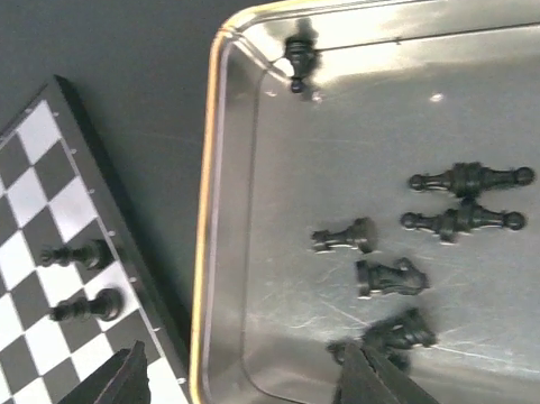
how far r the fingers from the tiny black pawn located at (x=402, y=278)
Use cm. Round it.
The separation between the fingertips and the tiny black pawn located at (x=402, y=278) measures 12 centimetres.

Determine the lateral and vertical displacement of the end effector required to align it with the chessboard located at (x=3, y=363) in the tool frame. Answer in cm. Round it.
The sideways and vertical offset from the gripper's axis to the chessboard located at (x=3, y=363) is 16 centimetres to the left and 15 centimetres down.

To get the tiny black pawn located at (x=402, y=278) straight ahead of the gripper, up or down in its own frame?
For pointing at the tiny black pawn located at (x=402, y=278), the required vertical shift in the gripper's frame is down.

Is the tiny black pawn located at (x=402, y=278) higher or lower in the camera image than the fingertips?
In the camera image, the tiny black pawn located at (x=402, y=278) appears higher than the fingertips.

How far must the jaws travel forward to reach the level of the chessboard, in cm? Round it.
The approach-axis offset between the TCP and the chessboard is 15 centimetres.

